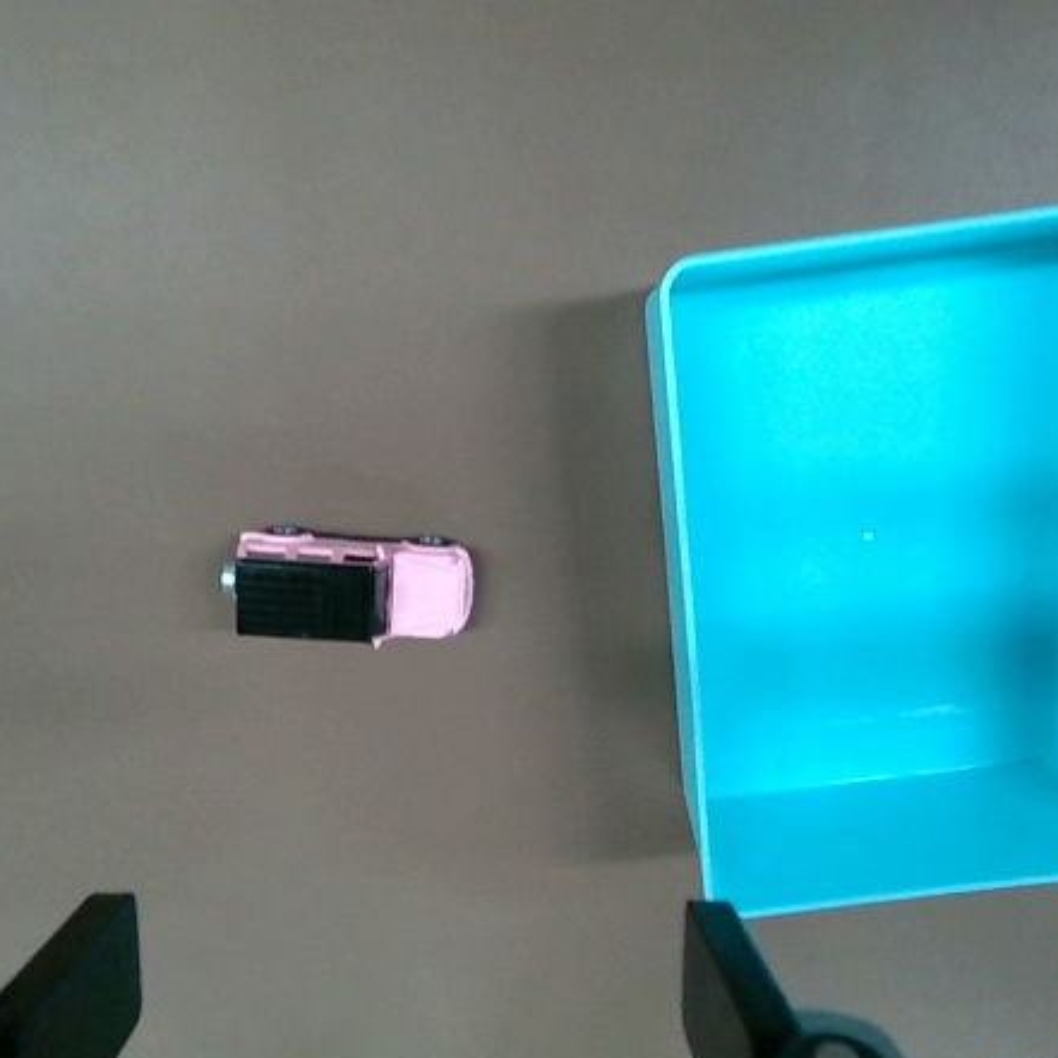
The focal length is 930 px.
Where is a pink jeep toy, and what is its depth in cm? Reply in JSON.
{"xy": [296, 581], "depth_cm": 45.8}
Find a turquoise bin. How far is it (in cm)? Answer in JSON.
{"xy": [941, 437], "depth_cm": 48.2}
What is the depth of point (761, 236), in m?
0.453
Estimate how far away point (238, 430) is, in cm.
48.4
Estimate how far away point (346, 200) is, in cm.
45.0
